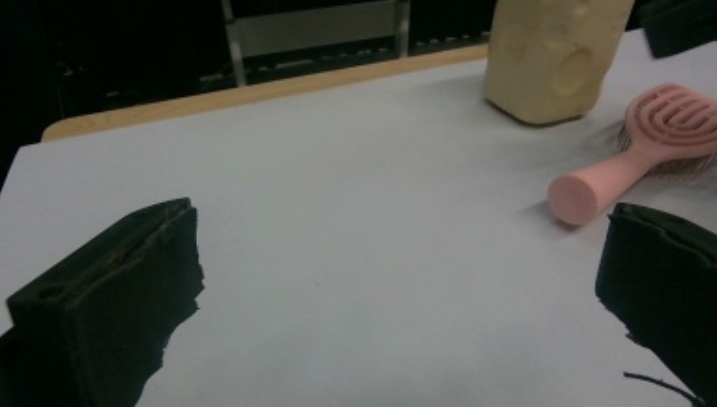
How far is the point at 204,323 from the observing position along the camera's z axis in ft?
0.649

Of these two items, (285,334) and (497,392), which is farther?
(285,334)

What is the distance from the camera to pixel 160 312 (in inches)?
2.90

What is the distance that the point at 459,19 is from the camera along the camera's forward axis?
231.8cm

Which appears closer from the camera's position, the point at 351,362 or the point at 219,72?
the point at 351,362

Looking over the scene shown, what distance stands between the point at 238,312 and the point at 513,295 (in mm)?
141

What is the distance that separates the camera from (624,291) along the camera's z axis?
8.3cm

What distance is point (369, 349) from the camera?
0.186 metres

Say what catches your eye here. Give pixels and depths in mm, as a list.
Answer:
- pink hairbrush (659, 139): 283 mm

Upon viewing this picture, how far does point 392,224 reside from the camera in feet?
0.834

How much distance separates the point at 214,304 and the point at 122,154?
0.187m

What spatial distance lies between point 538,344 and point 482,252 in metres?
0.061

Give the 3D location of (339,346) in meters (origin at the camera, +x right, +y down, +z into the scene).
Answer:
(-0.009, 0.066, 0.188)

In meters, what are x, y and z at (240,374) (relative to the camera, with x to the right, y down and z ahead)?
(-0.052, 0.074, 0.177)

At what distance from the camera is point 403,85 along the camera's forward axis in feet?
1.411

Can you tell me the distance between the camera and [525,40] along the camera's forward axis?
321 millimetres

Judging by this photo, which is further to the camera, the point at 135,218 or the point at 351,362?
the point at 351,362

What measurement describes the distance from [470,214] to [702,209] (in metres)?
0.154
